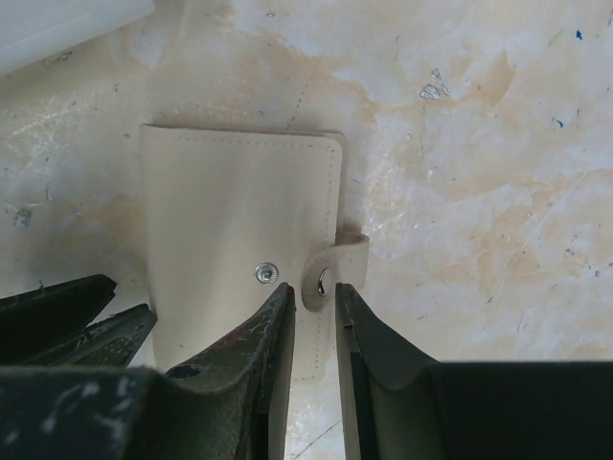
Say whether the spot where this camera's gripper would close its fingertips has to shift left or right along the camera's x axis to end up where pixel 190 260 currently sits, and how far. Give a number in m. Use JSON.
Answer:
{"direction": "left", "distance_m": 0.049}

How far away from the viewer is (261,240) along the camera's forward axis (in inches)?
6.37

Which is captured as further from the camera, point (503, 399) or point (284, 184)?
point (284, 184)

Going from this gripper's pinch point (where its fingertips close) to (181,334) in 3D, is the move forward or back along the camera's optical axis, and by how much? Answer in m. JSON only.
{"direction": "forward", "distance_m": 0.022}

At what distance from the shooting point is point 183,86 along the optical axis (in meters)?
0.159

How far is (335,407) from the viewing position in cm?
20.8

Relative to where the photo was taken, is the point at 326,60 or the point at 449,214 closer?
the point at 326,60

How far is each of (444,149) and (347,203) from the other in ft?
0.153

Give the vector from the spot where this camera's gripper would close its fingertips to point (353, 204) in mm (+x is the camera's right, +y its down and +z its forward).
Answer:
(16, -32, 27)

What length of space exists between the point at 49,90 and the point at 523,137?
188mm

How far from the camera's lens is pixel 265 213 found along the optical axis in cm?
15.9

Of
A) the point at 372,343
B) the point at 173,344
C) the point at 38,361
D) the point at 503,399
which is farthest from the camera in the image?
the point at 173,344

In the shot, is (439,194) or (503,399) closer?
(503,399)

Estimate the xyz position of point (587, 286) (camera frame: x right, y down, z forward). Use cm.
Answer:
(13.8, 2.7, 19.4)

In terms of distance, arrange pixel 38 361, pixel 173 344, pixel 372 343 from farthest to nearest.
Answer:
pixel 173 344 → pixel 38 361 → pixel 372 343

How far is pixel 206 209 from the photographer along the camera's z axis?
15.9 centimetres

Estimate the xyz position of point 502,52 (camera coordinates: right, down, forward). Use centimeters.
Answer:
(7.8, -7.1, 16.0)

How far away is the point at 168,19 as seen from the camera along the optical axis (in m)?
0.152

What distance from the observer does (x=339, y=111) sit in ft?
0.539

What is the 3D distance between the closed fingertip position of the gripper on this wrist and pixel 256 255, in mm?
30

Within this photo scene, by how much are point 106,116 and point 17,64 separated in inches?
1.36

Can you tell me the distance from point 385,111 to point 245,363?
121 mm

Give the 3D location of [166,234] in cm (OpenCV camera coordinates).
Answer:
(-5.3, 0.2, 16.1)

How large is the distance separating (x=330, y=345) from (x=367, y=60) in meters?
0.117

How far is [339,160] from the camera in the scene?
0.513 ft

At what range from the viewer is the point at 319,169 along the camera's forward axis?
156 mm

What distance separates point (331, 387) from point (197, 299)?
8.4 cm
